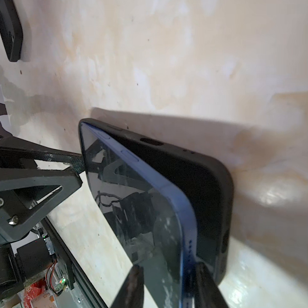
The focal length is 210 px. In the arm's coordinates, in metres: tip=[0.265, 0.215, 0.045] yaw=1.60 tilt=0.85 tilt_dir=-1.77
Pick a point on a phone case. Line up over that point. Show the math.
Phone case: pixel (214, 183)
Where the gripper would land: (165, 274)
Error right in the image ≈ 0.007 m
Error up in the image ≈ 0.037 m
Image right, in the arm's axes = (cos(yaw), sin(yaw)) = (cos(1.60), sin(1.60)) = (-0.029, 1.000)
Image up, in the arm's axes = (-sin(yaw), cos(yaw)) = (-1.000, -0.029)
Move = error right × image right + error up × image up = 0.007 × (-0.029, 1.000) + 0.037 × (-1.000, -0.029) = (-0.037, 0.006) m
Target = tip + move = (0.265, 0.215) + (-0.037, 0.006) = (0.228, 0.221) m
Length of the move = √((-0.037)² + 0.006²) = 0.037 m
Lined up before the move (within 0.02 m)? 0.037 ≥ 0.02, so no
